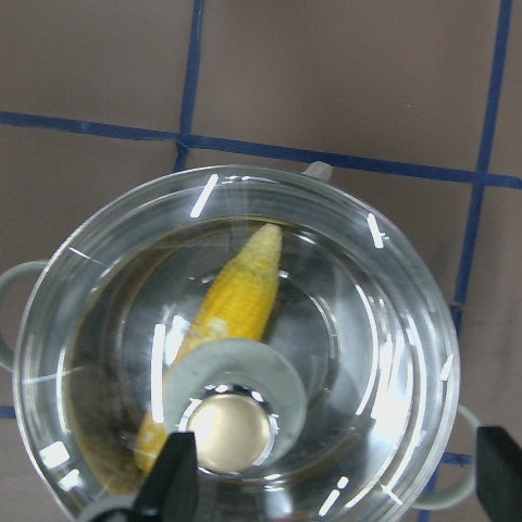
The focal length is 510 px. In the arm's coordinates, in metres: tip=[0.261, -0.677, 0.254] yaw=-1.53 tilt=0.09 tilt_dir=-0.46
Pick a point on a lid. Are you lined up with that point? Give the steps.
Lid: at (381, 325)
Where the gripper would land: (302, 333)
Offset right in the picture ≈ 0.050 m
Offset up in the picture ≈ 0.011 m
Picture right, in the arm's axes = (cos(yaw), sin(yaw)) = (cos(-1.53), sin(-1.53)) = (0.041, -0.999)
Picture up, in the arm's axes = (-sin(yaw), cos(yaw)) = (0.999, 0.041)
Move = offset right × picture right + offset up × picture up = 0.050 × (0.041, -0.999) + 0.011 × (0.999, 0.041) = (0.013, -0.049) m
New position = tip + move = (0.261, -0.677) + (0.013, -0.049) = (0.274, -0.726) m
Distance to move = √(0.013² + (-0.049)²) = 0.051 m
Lined up (within 0.02 m)? 0.051 ≥ 0.02, so no
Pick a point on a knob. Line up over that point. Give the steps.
Knob: at (226, 432)
Where the gripper would land: (302, 333)
Offset right in the picture ≈ -0.040 m
Offset up in the picture ≈ -0.015 m
Picture right, in the arm's axes = (cos(yaw), sin(yaw)) = (cos(-1.53), sin(-1.53)) = (0.041, -0.999)
Picture up, in the arm's axes = (-sin(yaw), cos(yaw)) = (0.999, 0.041)
Move = offset right × picture right + offset up × picture up = -0.040 × (0.041, -0.999) + (-0.015) × (0.999, 0.041) = (-0.017, 0.039) m
New position = tip + move = (0.261, -0.677) + (-0.017, 0.039) = (0.244, -0.638) m
Distance to move = √((-0.017)² + 0.039²) = 0.043 m
Already lined up (within 0.02 m)? 0.043 ≥ 0.02, so no
